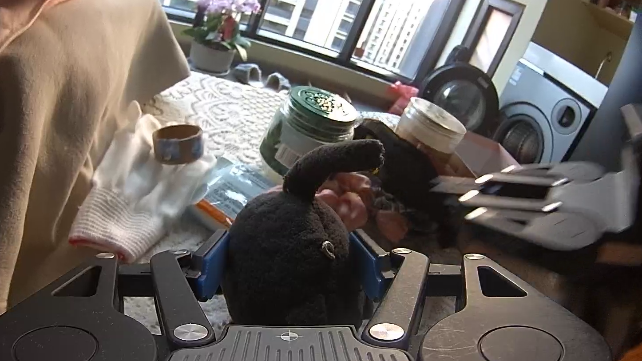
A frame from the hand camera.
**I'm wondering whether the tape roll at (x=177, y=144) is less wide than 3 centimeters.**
no

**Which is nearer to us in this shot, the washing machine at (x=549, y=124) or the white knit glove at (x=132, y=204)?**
the white knit glove

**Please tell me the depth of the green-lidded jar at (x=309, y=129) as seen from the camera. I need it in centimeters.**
about 28.4 centimeters

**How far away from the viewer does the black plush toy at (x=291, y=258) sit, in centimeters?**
about 11.2 centimeters

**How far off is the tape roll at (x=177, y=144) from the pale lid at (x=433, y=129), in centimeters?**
about 25.6 centimeters

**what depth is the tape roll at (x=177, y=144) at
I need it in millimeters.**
about 261 millimeters

